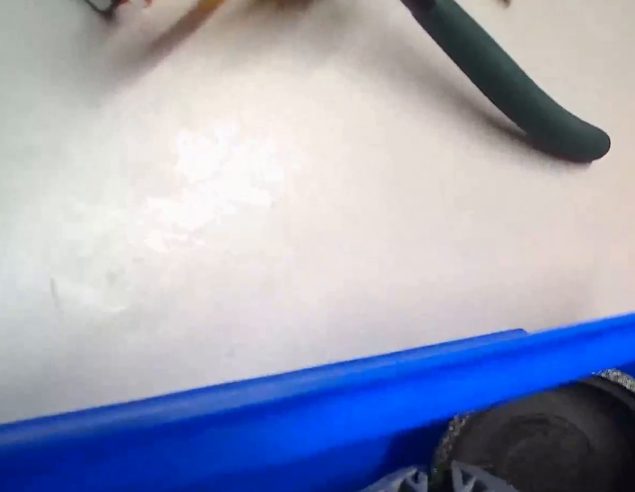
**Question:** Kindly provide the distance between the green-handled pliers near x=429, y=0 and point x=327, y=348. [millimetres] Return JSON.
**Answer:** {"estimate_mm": 90}

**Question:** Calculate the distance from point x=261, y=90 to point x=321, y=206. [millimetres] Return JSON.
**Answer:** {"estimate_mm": 31}

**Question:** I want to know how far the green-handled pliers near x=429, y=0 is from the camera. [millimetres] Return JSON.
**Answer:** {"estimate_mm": 132}

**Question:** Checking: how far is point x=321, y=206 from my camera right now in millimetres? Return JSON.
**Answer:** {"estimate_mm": 135}

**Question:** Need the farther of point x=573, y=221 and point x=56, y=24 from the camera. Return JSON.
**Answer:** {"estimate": "point x=573, y=221"}

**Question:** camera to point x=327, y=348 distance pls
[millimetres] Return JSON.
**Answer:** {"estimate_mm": 127}

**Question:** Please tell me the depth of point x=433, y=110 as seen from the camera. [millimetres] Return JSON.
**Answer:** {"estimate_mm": 156}

